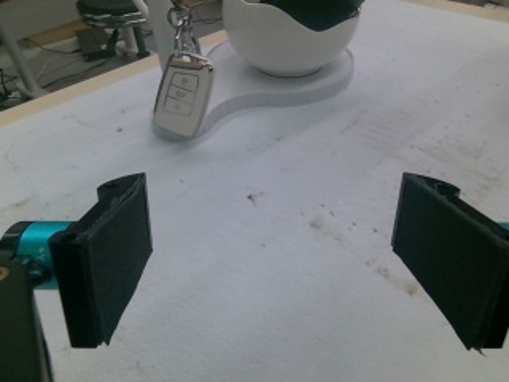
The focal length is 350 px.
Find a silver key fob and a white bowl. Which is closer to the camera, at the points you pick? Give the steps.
Silver key fob: at (183, 93), depth ≈ 28.3 cm
White bowl: at (287, 50), depth ≈ 31.2 cm
Depths: 28.3 < 31.2
Closer: silver key fob
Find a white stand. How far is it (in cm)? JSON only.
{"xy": [245, 89], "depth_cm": 33.9}
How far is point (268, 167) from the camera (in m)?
0.28
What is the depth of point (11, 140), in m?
0.32
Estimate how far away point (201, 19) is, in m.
2.42
